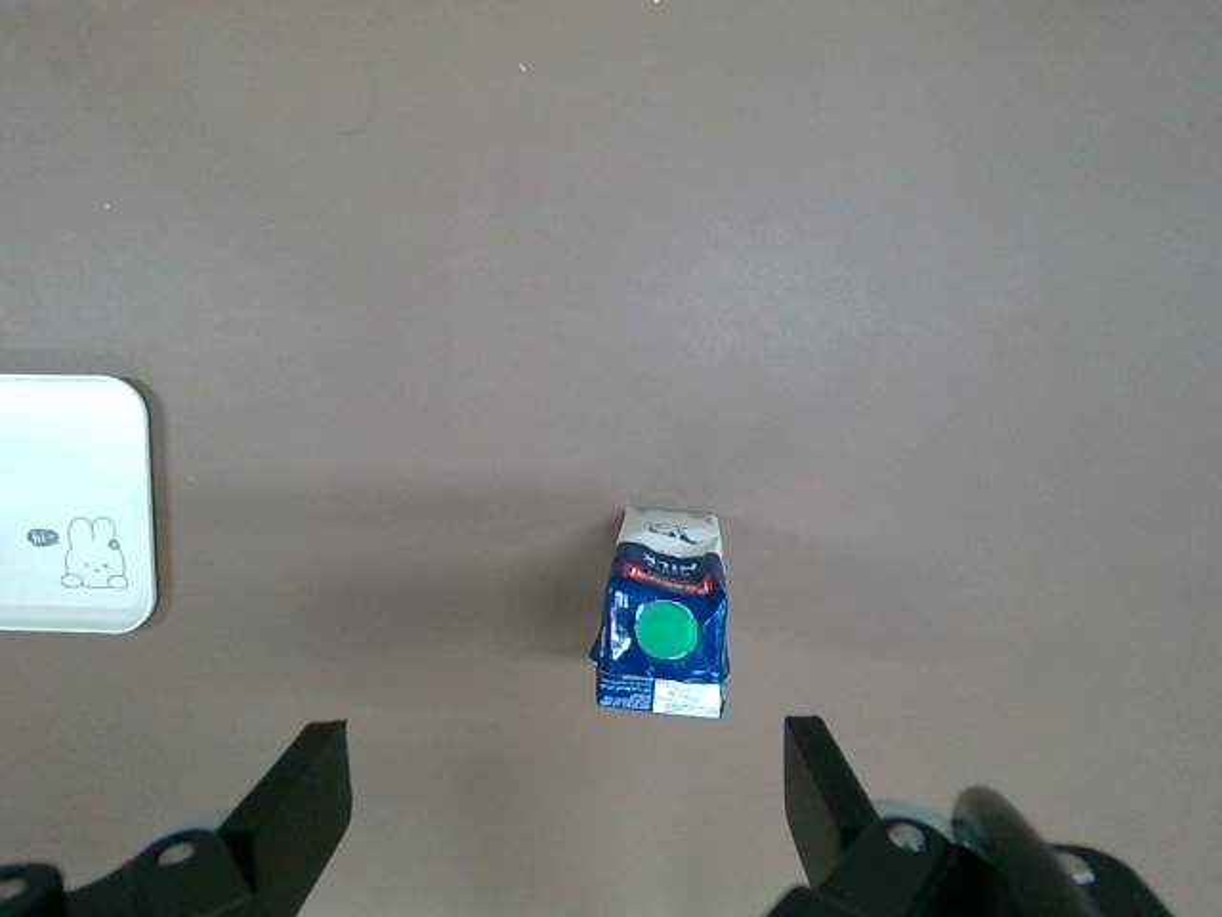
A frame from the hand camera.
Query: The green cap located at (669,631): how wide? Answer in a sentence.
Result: A gripper closing on the green cap located at (669,631) needs an opening of about 33 mm.
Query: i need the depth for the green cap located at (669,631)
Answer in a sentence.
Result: The camera depth at the green cap located at (669,631) is 405 mm.
